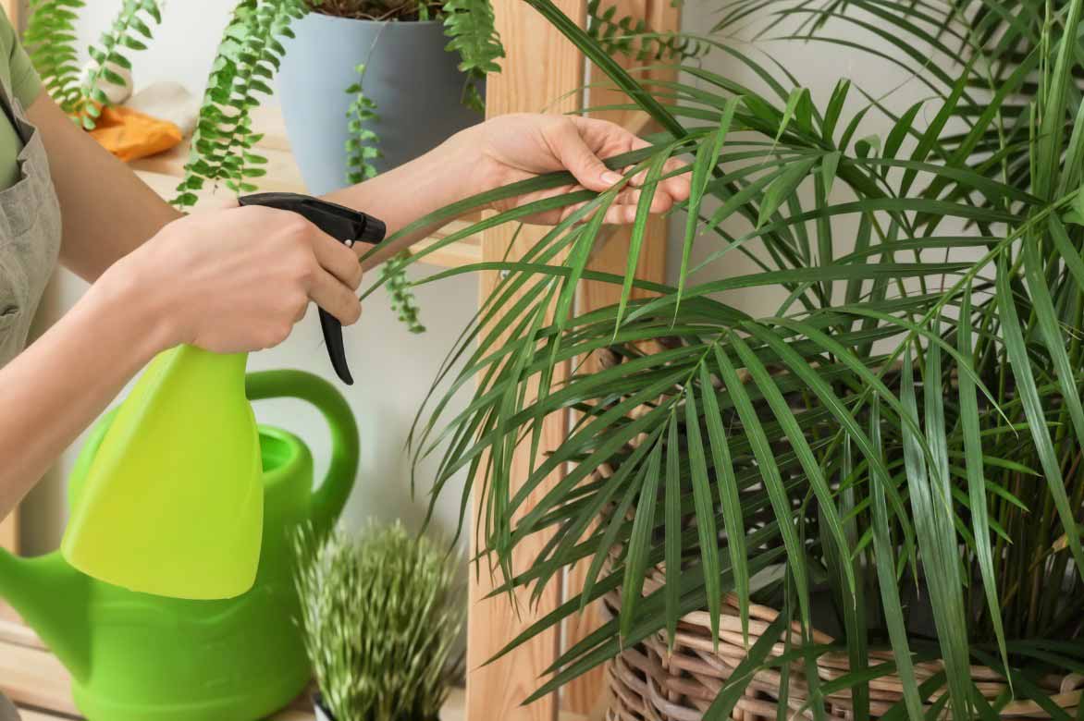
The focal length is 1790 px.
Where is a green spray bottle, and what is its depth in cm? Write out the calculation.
Position in the image: (190, 459)
Endpoints: (123, 586), (331, 202)
Apparent size = √((331 - 123)² + (586 - 202)²) = 437 px
Actual size ≈ 26.4 cm
Distance = focal length × actual size / apparent size = 1790 × 26.4 / 437 = 108.1 cm
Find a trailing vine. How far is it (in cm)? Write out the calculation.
Position in the image: (363, 172)
Endpoints: (357, 68), (413, 333)
Apparent size = √((413 - 357)² + (333 - 68)²) = 271 px
Actual size ≈ 20.6 cm
Distance = focal length × actual size / apparent size = 1790 × 20.6 / 271 = 136.1 cm
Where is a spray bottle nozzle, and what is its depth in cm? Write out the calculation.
Position in the image: (338, 229)
Endpoints: (315, 200), (352, 384)
Apparent size = √((352 - 315)² + (384 - 200)²) = 188 px
Actual size ≈ 11.7 cm
Distance = focal length × actual size / apparent size = 1790 × 11.7 / 188 = 111.4 cm
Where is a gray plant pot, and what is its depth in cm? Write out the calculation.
Position in the image: (388, 82)
Endpoints: (282, 106), (464, 76)
Apparent size = √((464 - 282)² + (106 - 76)²) = 184 px
Actual size ≈ 14.1 cm
Distance = focal length × actual size / apparent size = 1790 × 14.1 / 184 = 137.2 cm
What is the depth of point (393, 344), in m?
1.86
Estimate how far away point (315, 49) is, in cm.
135.3
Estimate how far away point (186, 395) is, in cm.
107.9
